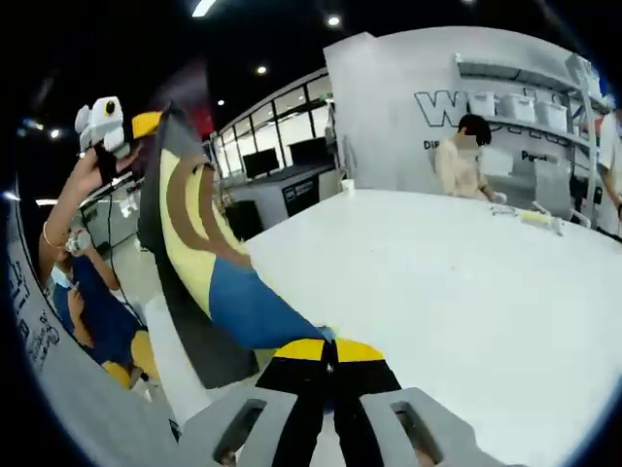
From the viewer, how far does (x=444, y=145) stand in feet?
3.399

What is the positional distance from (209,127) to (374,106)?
2306 millimetres

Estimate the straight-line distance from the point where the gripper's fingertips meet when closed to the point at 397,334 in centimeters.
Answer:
23.5

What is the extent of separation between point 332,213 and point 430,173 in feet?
6.777

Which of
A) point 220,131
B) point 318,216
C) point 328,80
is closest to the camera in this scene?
point 318,216

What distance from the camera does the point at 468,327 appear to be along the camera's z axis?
0.890 feet

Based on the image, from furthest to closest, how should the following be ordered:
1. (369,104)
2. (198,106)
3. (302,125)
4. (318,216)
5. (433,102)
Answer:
(302,125)
(369,104)
(433,102)
(318,216)
(198,106)

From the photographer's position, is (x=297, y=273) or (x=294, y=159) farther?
(x=294, y=159)

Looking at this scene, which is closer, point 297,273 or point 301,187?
point 297,273

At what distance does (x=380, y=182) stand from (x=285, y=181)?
1253mm

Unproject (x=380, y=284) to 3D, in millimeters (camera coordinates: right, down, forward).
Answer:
(128, 90, 430)

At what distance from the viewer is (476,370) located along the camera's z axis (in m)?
0.198

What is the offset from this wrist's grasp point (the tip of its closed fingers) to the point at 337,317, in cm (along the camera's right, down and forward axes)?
(1.9, 8.6, 24.6)

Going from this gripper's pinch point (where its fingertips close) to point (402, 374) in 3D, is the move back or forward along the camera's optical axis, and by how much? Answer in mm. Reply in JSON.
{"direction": "forward", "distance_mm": 113}

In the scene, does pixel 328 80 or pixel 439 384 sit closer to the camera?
pixel 439 384

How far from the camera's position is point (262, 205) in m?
2.554

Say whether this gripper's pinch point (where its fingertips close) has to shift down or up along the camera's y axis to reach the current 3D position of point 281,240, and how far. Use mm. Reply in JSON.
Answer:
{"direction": "up", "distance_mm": 64}

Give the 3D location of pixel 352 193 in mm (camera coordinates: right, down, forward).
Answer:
(163, -268, 1073)

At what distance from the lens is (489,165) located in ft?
4.634

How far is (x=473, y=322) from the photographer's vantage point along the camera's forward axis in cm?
27.5

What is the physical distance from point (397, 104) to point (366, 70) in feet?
1.985

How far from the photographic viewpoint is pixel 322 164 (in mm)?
2800

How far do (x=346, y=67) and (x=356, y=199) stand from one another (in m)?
2.354

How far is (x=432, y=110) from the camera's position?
72.89 inches

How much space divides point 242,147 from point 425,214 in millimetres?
5531

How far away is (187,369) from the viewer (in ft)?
0.934

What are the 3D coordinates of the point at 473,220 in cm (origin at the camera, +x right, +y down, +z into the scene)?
(54.6, -8.2, 59.1)
